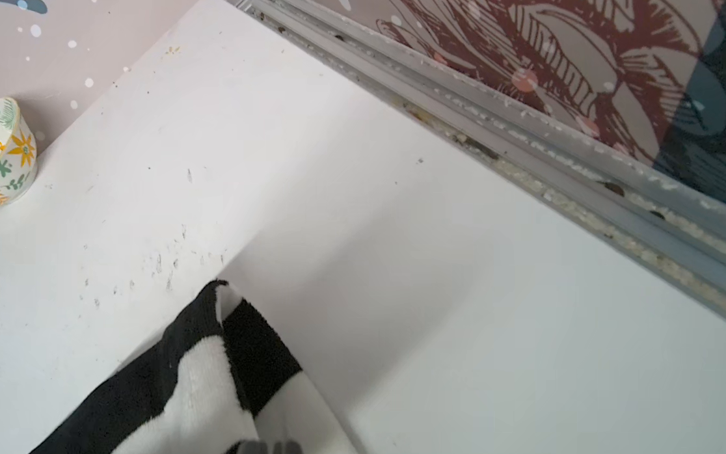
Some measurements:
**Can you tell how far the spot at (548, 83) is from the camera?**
328 mm

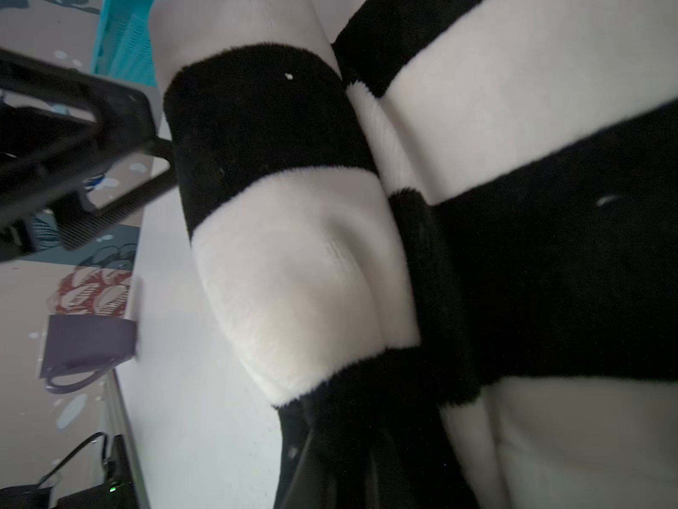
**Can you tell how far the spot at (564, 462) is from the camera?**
71 mm

